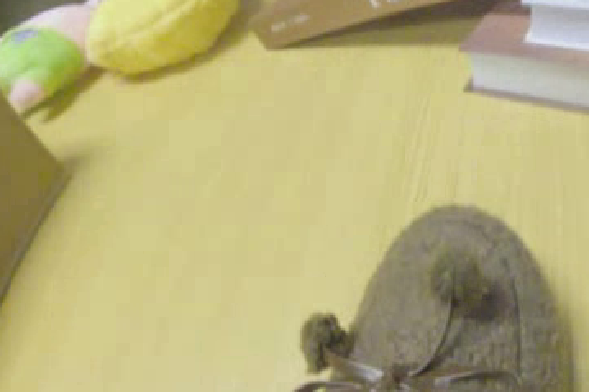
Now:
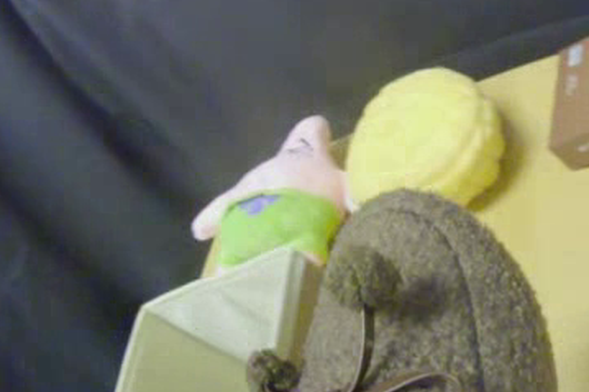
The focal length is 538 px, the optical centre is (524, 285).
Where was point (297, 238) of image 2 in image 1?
[32, 70]
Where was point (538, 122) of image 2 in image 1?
[266, 7]
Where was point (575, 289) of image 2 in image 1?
[183, 153]
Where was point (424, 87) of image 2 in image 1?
out of view
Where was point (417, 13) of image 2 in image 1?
out of view
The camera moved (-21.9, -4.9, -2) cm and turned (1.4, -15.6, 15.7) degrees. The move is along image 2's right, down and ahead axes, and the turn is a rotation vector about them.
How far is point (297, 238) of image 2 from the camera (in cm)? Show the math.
In image 1: (32, 70)
Lens distortion: too large to triangulate
Depth ≈ 50.8 cm
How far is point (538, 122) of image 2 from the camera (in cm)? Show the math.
In image 1: (266, 7)
Lens distortion: too large to triangulate
Depth ≈ 53.7 cm
